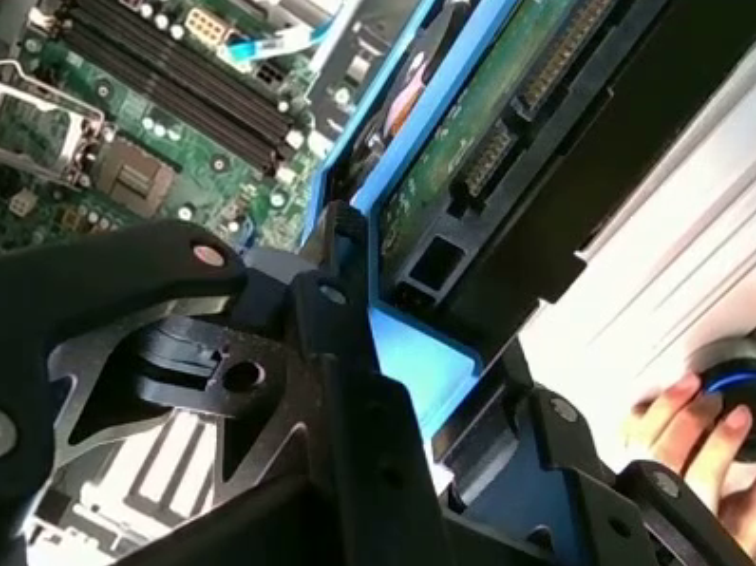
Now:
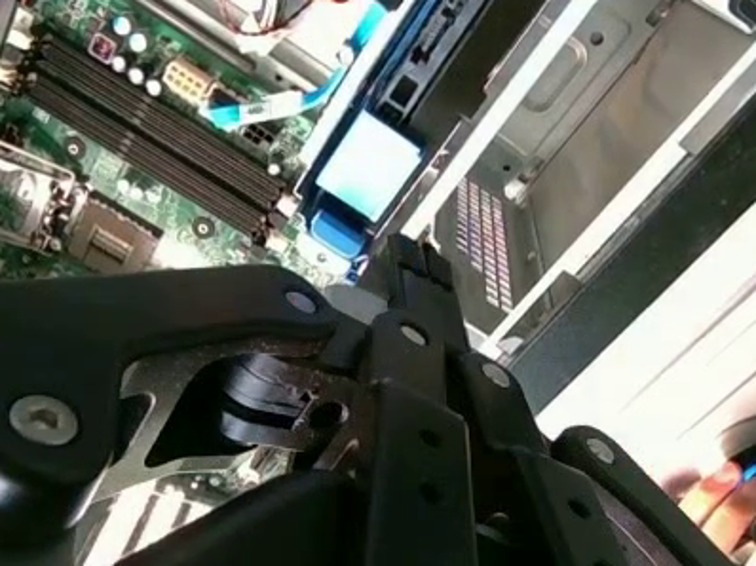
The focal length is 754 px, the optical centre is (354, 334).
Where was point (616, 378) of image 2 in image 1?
[592, 306]
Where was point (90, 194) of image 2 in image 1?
[117, 133]
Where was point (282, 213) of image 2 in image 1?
[291, 146]
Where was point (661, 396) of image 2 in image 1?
[634, 322]
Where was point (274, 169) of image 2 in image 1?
[283, 107]
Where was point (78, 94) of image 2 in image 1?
[109, 39]
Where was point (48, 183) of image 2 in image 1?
[80, 122]
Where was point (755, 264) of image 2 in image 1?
[714, 196]
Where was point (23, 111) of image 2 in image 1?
[58, 56]
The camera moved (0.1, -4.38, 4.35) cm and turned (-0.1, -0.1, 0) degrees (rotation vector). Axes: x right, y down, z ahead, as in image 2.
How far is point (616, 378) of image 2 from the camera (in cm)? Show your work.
In image 1: (592, 306)
Lens distortion: small
Corrected for the turn = (592, 306) rotated by (0.1, 0.1, 0) degrees = (593, 305)
Parallax in y = 305 - 378 = -73 px
Pixels from centre = 305 - 334 = -29 px
Depth = (focal length * move down - pixels from centre * move ahead) / parallax = (754 * (-4.38) - (-29) * 4.35) / (-73) = (-3302.52 - (-126.15)) / (-73) = -3176.37 / (-73) = 43.5 cm
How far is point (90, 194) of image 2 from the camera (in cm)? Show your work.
In image 1: (117, 133)
Lens distortion: small
Corrected for the turn = (117, 133) rotated by (0.1, 0.1, 0) degrees = (118, 132)
Parallax in y = 132 - 194 = -62 px
Pixels from centre = 132 - 334 = -202 px
Depth = (focal length * move down - pixels from centre * move ahead) / parallax = (754 * (-4.38) - (-202) * 4.35) / (-62) = (-3302.52 - (-878.7)) / (-62) = -2423.82 / (-62) = 39.1 cm
